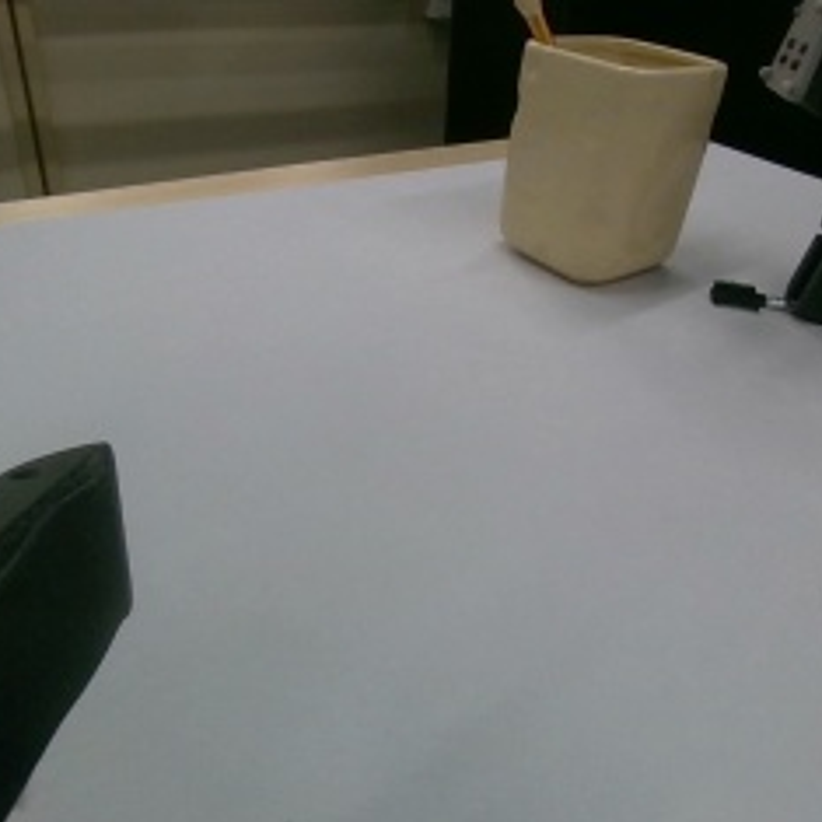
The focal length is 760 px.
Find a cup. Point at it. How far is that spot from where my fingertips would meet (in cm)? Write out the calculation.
Where the fingertips would meet: pixel (475, 470), depth: about 11.4 cm
Cup: pixel (617, 96), depth: about 34.9 cm
Forward = object depth - fingertip depth = 34.9 - 11.4 = 23.5 cm
Right of the fingertips: about 8.6 cm
Down from the fingertips: about -15.7 cm
Total distance = sqrt(forward^2 + right^2 + down^2) = sqrt(23.5^2 + 8.6^2 + (-15.7)^2) = 29.5 cm
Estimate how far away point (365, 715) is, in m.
0.187
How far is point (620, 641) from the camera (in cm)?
21.3
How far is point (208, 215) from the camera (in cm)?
44.7
